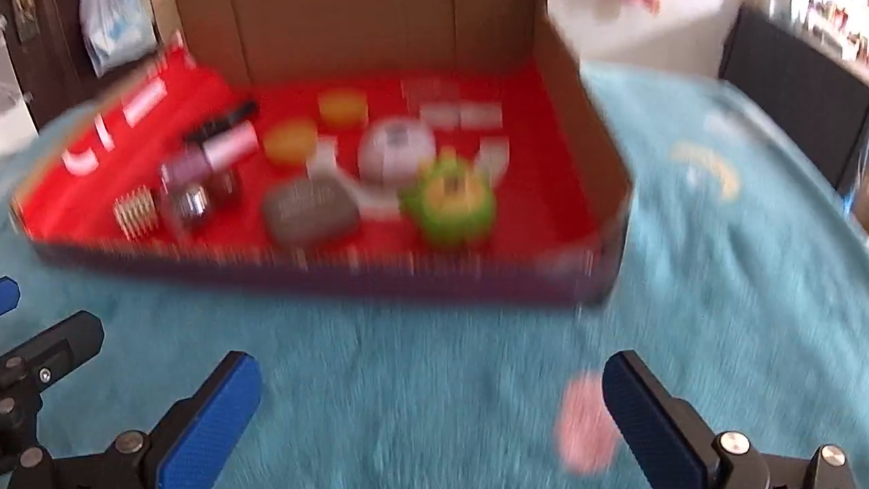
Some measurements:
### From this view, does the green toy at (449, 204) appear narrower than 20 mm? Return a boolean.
false

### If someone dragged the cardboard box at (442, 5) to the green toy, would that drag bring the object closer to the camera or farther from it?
closer

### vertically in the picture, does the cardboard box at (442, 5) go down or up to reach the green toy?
down

